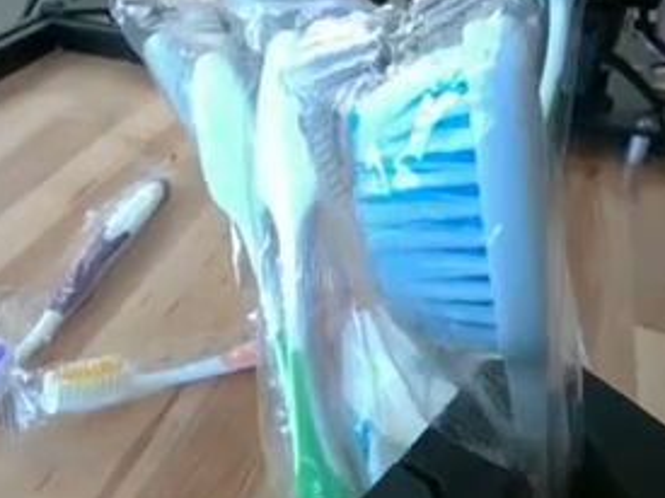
**Question:** Which lies at the greater depth: the spot at pixel (330,329) or the spot at pixel (51,10)?
**Answer:** the spot at pixel (51,10)

**Question:** depth of the spot at pixel (83,245)
**Answer:** approximately 15.3 inches

**Question:** For the spot at pixel (579,279) and the spot at pixel (446,438), whose distance to the camera is larger?
**Answer:** the spot at pixel (579,279)

**Question:** Distance of the spot at pixel (330,329) relative to the spot at pixel (51,10)?
**Answer:** approximately 21.6 inches

